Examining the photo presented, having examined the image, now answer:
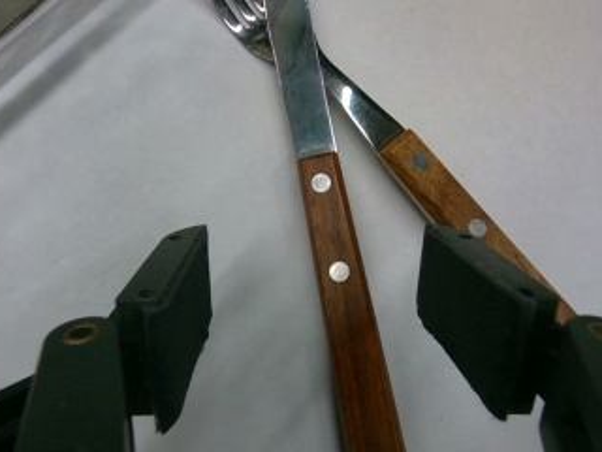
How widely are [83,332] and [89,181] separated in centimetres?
7.8

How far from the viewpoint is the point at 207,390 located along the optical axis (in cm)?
11.8

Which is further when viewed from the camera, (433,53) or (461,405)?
(433,53)

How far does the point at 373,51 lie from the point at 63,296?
0.132 m

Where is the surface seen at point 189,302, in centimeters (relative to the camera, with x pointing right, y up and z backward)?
(-2.2, -1.5, -8.0)

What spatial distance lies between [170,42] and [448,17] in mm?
104

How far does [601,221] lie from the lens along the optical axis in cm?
14.6

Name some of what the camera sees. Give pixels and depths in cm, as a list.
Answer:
- knife (335,255): 12.1 cm
- fork (437,193): 12.7 cm

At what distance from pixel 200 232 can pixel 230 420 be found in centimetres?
6.0

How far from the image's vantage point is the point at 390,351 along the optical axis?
127 millimetres

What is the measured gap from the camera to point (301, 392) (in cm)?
12.1

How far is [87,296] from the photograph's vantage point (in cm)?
11.9

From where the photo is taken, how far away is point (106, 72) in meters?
0.135

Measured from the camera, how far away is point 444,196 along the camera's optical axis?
12.8cm

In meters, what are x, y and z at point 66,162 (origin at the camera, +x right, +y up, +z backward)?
(-0.075, 0.020, -0.127)

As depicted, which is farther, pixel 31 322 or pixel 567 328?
pixel 31 322

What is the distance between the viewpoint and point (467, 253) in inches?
3.25
